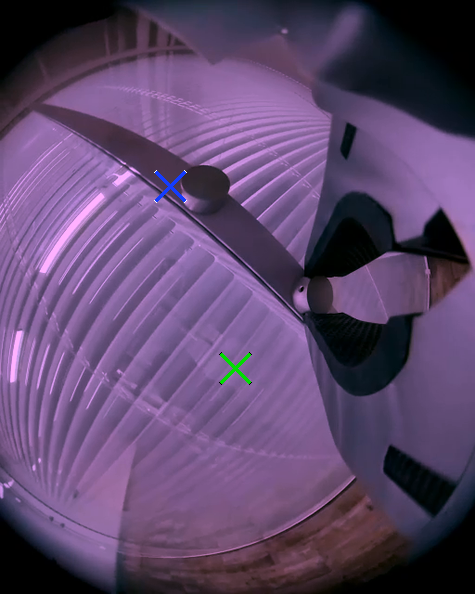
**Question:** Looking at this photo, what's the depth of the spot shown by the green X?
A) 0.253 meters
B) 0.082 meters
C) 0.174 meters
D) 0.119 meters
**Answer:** D

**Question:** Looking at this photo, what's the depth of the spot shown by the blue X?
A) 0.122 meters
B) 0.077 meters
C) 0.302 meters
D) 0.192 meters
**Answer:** B

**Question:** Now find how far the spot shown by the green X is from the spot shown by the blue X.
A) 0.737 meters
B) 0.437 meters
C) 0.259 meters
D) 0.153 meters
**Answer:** D

